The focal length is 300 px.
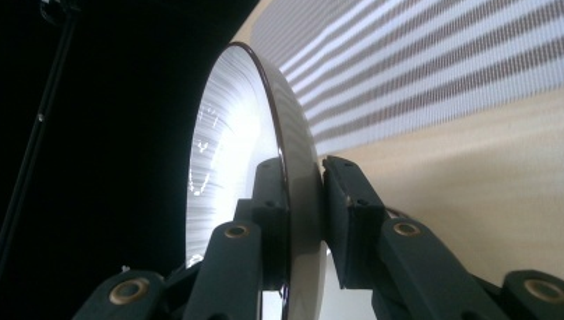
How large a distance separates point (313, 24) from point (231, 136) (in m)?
0.233

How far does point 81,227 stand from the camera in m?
1.160

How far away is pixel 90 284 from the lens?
114.3cm

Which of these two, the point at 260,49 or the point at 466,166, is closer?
the point at 466,166

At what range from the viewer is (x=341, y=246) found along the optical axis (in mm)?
79

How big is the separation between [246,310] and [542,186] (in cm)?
17.7

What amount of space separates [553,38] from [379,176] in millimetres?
133

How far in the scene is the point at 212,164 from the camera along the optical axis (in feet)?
0.757

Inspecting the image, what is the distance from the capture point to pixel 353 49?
0.302m

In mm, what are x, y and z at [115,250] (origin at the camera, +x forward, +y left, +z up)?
(1217, 678, -369)

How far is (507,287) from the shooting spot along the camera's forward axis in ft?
0.177

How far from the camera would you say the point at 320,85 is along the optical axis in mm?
340

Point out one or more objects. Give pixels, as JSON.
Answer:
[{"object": "plate", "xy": [251, 173]}]

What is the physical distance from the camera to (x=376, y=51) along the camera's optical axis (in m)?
0.275

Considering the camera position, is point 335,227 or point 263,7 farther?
point 263,7

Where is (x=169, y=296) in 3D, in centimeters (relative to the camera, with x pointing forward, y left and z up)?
(6.3, 2.3, -2.9)

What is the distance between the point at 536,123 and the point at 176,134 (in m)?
1.434

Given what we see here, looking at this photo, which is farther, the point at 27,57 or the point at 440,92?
the point at 27,57
